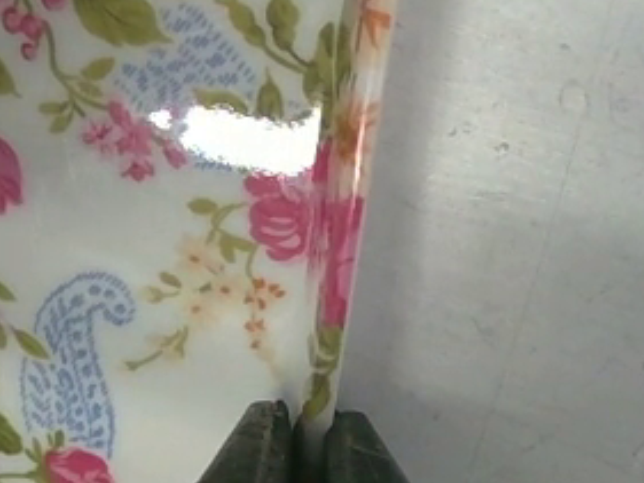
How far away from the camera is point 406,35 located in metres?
0.13

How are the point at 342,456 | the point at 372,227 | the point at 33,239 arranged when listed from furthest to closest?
the point at 33,239, the point at 372,227, the point at 342,456

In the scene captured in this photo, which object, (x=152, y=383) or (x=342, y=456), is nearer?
(x=342, y=456)

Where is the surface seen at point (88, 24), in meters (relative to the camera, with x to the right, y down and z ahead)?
(-0.034, -0.031, 0.146)

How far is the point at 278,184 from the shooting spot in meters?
0.14

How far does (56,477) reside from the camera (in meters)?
0.17

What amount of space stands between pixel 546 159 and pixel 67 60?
0.234 ft

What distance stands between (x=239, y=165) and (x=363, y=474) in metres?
0.05

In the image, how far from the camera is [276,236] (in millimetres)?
147

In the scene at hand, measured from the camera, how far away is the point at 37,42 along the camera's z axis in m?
0.15

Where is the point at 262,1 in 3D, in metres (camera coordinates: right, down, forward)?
(-0.008, -0.032, 0.137)

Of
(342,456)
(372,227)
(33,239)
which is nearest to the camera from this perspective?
(342,456)

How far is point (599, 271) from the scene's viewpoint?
0.430ft

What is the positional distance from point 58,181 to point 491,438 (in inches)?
3.04

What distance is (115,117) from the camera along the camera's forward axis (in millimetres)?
150

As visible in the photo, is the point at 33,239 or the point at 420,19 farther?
the point at 33,239

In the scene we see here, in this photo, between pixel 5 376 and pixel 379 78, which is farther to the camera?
pixel 5 376

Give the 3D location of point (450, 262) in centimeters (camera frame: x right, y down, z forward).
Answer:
(1.8, 0.3, 13.8)

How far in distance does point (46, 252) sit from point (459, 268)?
2.67 inches

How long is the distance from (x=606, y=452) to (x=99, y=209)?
84 millimetres

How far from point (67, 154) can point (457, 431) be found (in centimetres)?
7.3

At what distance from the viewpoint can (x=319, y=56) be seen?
0.447 ft

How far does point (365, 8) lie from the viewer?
13.2 cm
